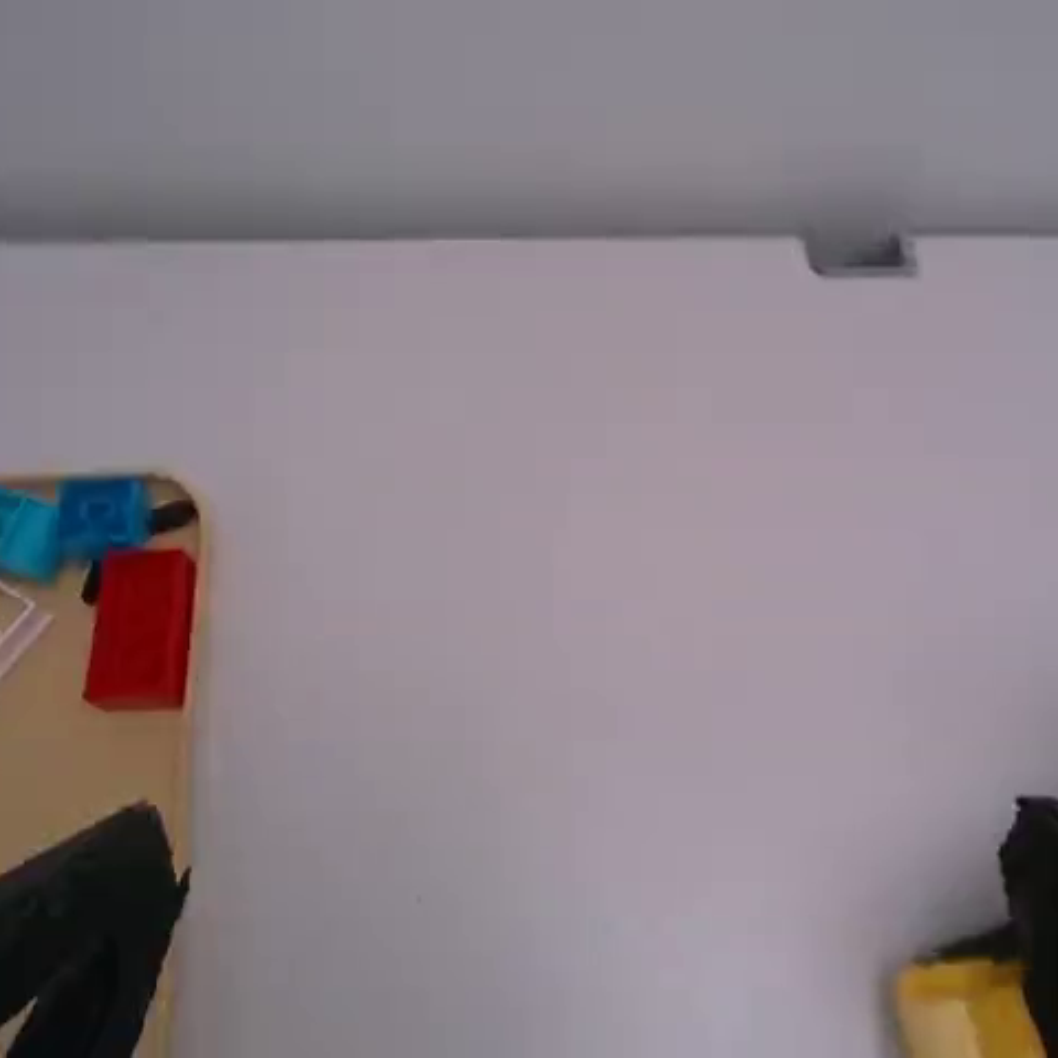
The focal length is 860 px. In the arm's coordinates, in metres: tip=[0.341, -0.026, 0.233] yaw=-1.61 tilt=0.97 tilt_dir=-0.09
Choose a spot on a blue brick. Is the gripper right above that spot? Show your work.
Blue brick: pixel (102, 512)
Going straight down, the gripper lands at: (545, 966)
Gap right in the image ≈ -0.196 m
Gap up in the image ≈ 0.174 m
Image right, in the arm's axes = (cos(yaw), sin(yaw)) = (cos(-1.61), sin(-1.61)) = (-0.039, -0.999)
Image up, in the arm's axes = (-sin(yaw), cos(yaw)) = (0.999, -0.039)
Move = gap right × image right + gap up × image up = -0.196 × (-0.039, -0.999) + 0.174 × (0.999, -0.039) = (0.181, 0.189) m
Goal = tip + move = (0.341, -0.026) + (0.181, 0.189) = (0.522, 0.163) m
Length of the move = √(0.181² + 0.189²) = 0.262 m
Lined up (within 0.02 m)? 0.262 ≥ 0.02, so no
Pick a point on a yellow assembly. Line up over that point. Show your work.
Yellow assembly: pixel (968, 1010)
Going straight down, the gripper lands at: (545, 966)
Gap right in the image ≈ 0.150 m
Gap up in the image ≈ -0.017 m
Image right, in the arm's axes = (cos(yaw), sin(yaw)) = (cos(-1.61), sin(-1.61)) = (-0.039, -0.999)
Image up, in the arm's axes = (-sin(yaw), cos(yaw)) = (0.999, -0.039)
Move = gap right × image right + gap up × image up = 0.150 × (-0.039, -0.999) + (-0.017) × (0.999, -0.039) = (-0.023, -0.149) m
Goal = tip + move = (0.341, -0.026) + (-0.023, -0.149) = (0.318, -0.175) m
Length of the move = √((-0.023)² + (-0.149)²) = 0.151 m
Lined up before the move (within 0.02 m)? 0.151 ≥ 0.02, so no
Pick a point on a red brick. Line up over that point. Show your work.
Red brick: pixel (142, 631)
Going straight down, the gripper lands at: (545, 966)
Gap right in the image ≈ -0.169 m
Gap up in the image ≈ 0.122 m
Image right, in the arm's axes = (cos(yaw), sin(yaw)) = (cos(-1.61), sin(-1.61)) = (-0.039, -0.999)
Image up, in the arm's axes = (-sin(yaw), cos(yaw)) = (0.999, -0.039)
Move = gap right × image right + gap up × image up = -0.169 × (-0.039, -0.999) + 0.122 × (0.999, -0.039) = (0.128, 0.164) m
Goal = tip + move = (0.341, -0.026) + (0.128, 0.164) = (0.469, 0.138) m
Length of the move = √(0.128² + 0.164²) = 0.208 m
Lined up before the move (within 0.02 m)? 0.208 ≥ 0.02, so no
